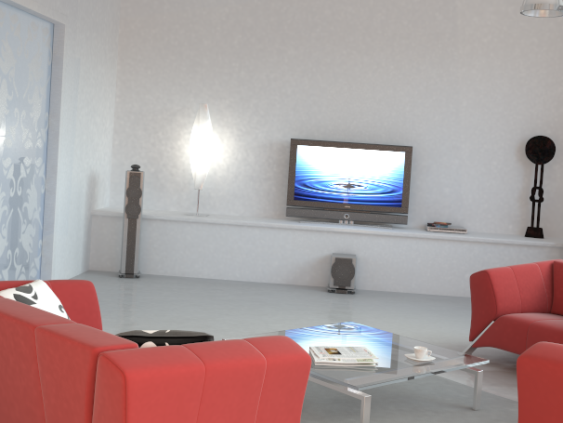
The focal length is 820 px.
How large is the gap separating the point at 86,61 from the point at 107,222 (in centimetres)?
175

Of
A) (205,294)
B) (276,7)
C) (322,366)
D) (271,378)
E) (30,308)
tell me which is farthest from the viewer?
(276,7)

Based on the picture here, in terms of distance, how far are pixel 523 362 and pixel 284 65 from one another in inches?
249

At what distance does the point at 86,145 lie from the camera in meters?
8.66

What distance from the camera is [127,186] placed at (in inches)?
340

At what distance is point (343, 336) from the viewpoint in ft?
17.3

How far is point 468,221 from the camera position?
9282 millimetres

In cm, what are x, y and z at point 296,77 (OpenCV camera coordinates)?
(17, -152, 934)

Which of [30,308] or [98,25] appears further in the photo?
[98,25]

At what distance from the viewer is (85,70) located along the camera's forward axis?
8.42 m

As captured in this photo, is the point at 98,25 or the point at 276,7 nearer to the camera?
the point at 98,25

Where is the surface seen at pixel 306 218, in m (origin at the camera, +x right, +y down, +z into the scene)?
(0.28, 0.07, 9.44)

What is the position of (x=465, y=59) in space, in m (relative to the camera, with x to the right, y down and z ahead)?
(2.08, -1.71, 9.15)

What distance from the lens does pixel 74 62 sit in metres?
8.10

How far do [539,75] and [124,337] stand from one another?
23.4ft

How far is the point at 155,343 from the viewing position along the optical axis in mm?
3228

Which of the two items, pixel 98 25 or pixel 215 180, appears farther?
pixel 215 180

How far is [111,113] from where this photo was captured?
945 cm

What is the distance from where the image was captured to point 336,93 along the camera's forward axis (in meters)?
9.30

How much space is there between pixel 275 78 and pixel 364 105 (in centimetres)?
106

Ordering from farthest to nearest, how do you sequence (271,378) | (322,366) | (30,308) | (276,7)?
(276,7) → (322,366) → (30,308) → (271,378)

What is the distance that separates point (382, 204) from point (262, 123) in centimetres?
165

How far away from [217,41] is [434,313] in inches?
157
